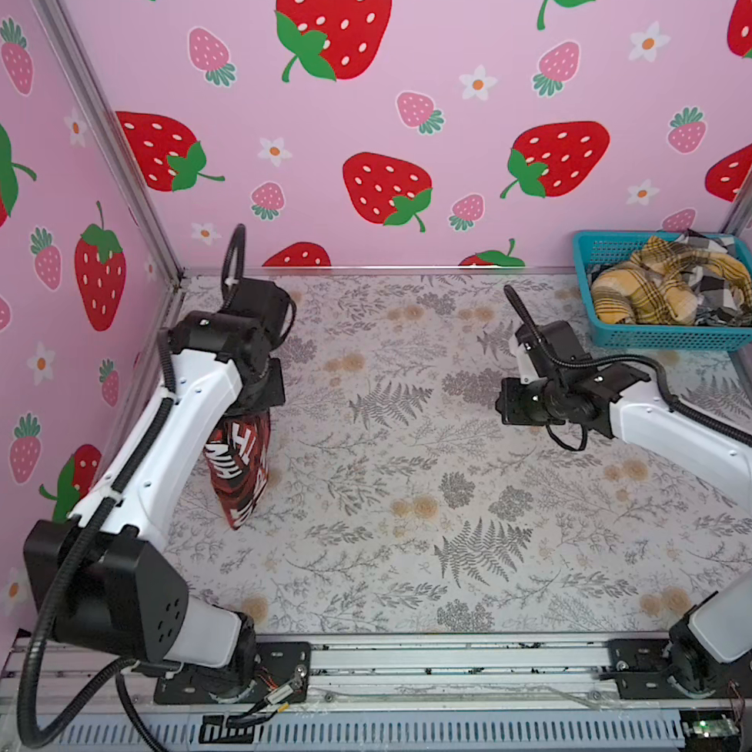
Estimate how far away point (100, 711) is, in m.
0.725
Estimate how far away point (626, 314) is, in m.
1.029
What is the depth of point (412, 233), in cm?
118.1
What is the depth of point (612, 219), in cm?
118.2
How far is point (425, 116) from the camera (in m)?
1.001
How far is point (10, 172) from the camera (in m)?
0.776
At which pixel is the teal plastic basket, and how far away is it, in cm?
(640, 285), 106.1 cm
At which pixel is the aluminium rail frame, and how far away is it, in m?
(543, 692), 0.742 m
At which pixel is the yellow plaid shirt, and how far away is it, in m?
(662, 285), 1.076 m
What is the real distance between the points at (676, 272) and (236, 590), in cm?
95.3
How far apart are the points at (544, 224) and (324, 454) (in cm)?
64.4
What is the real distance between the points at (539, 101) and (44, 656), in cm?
97.3
